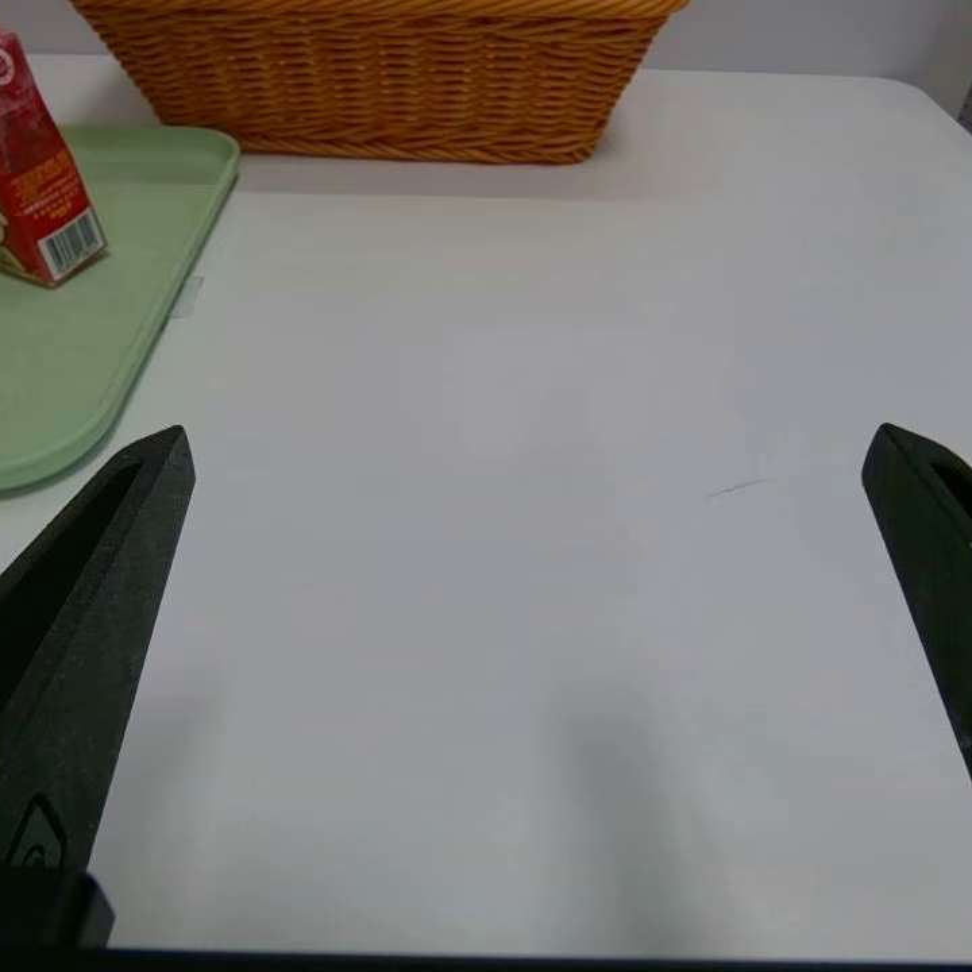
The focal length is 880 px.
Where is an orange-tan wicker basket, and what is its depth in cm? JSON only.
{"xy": [373, 78], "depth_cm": 40.8}
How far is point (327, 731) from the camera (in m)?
0.203
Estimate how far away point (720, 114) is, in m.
0.503
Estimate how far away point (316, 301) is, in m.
0.343
